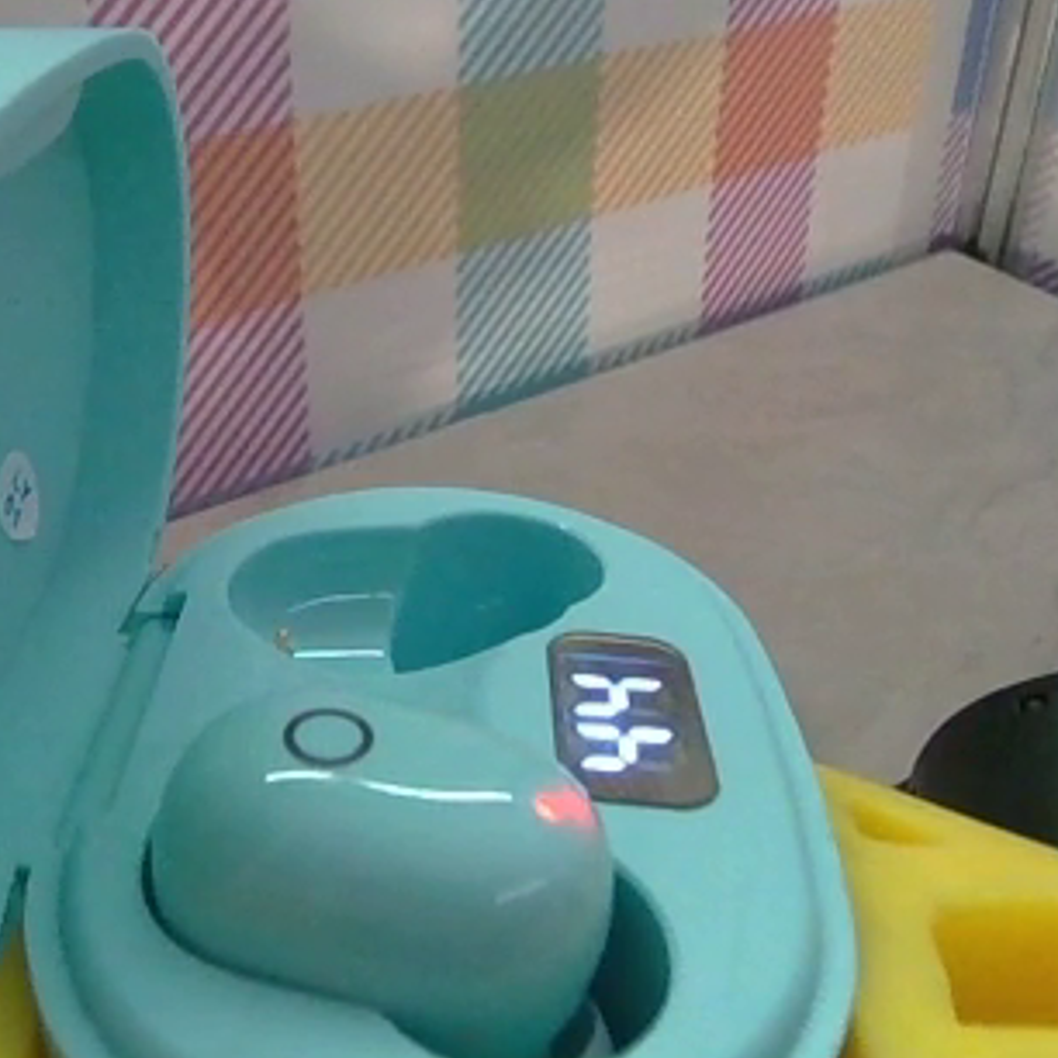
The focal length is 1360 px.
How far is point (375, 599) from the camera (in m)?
0.10
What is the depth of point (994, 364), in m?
0.75
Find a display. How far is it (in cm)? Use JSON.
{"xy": [627, 727], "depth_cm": 7.5}
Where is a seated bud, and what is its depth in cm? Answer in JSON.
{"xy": [368, 866], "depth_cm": 5.8}
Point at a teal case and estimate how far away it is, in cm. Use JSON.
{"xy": [783, 883], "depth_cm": 6.4}
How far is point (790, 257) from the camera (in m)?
0.83
